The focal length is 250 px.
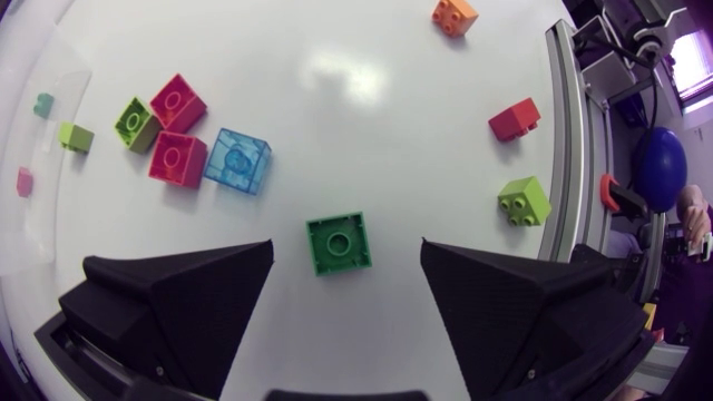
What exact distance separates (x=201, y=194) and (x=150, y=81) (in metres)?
0.120

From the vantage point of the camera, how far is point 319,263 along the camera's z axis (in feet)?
0.458

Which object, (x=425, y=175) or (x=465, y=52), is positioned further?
(x=465, y=52)

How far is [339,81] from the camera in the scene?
0.173 meters

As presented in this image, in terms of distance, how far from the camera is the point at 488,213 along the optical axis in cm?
17.0

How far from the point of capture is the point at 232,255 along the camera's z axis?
0.242ft

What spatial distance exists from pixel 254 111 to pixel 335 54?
0.075 metres

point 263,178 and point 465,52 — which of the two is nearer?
point 263,178

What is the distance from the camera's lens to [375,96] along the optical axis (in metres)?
0.174

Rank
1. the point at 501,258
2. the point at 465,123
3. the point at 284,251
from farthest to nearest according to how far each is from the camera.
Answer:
the point at 465,123 > the point at 284,251 > the point at 501,258

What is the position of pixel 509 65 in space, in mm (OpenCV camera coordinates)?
(164, -117, 194)

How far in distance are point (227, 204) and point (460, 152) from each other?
16.9cm

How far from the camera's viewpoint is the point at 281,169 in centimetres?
16.0

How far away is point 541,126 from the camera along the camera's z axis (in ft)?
0.619

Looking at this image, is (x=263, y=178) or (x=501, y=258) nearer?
(x=501, y=258)

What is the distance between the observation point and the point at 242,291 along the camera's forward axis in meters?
0.079

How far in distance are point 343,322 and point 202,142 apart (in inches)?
5.95

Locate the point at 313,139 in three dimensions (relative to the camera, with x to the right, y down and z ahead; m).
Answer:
(-0.021, -0.028, 0.165)

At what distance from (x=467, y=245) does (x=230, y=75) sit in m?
0.218

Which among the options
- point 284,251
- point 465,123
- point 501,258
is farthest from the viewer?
point 465,123

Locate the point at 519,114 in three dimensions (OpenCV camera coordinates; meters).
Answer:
(0.129, -0.050, 0.150)

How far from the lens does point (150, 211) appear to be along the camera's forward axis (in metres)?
0.147

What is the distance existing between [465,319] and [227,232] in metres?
0.144
